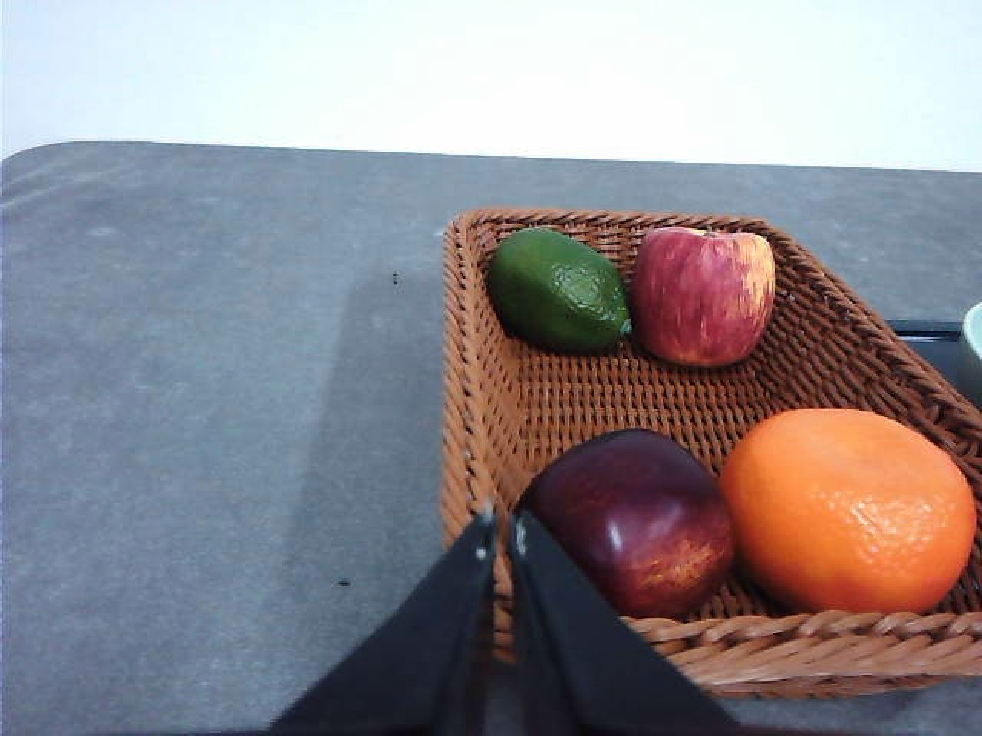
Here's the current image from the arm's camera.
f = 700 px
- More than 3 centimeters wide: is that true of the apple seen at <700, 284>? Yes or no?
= yes
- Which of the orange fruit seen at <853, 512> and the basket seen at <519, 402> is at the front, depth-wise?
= orange fruit
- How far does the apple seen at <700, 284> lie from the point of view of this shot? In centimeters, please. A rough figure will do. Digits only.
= 33
